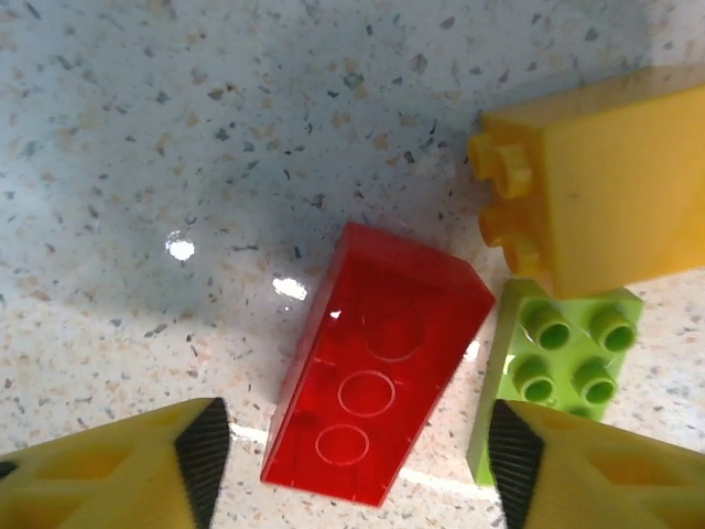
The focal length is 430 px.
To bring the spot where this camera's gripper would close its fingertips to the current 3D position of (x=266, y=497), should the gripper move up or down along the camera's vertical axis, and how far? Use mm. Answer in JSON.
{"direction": "down", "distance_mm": 42}

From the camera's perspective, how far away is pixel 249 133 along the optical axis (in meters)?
0.094

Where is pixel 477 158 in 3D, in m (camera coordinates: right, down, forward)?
(0.026, -0.022, 0.088)

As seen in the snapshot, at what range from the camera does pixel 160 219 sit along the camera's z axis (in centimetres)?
10.1

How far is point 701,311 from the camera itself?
0.378 feet

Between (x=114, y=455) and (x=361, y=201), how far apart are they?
2.73 inches

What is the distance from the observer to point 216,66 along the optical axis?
0.088 m

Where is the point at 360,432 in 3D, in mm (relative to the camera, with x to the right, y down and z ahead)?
(2, 39, 99)

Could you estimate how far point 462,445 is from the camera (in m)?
0.132

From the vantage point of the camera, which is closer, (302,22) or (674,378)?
(302,22)

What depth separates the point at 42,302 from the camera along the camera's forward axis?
0.355ft

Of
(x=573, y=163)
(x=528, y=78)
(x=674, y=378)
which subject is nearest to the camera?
(x=573, y=163)

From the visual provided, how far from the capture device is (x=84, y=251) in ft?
0.338

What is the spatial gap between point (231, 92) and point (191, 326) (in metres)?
0.060

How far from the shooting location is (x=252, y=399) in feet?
0.401

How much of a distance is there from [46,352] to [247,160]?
0.077 m

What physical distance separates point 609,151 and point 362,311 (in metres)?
0.051

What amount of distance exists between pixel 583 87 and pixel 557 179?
0.118 feet

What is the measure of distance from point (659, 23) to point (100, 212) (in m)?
0.128

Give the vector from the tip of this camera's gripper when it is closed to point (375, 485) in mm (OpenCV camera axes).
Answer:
(4, 21, 13)

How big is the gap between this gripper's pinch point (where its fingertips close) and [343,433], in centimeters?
0.9

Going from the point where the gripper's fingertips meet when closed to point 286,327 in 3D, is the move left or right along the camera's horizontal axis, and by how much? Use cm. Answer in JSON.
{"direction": "left", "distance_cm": 1.9}

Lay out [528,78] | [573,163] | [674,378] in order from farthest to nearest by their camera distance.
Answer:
[674,378]
[528,78]
[573,163]

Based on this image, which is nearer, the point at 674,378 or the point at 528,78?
the point at 528,78

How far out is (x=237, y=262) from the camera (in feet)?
0.346

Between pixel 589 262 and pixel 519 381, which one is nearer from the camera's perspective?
pixel 589 262

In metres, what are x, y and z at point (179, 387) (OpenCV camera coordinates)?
(-0.049, 0.035, 0.120)
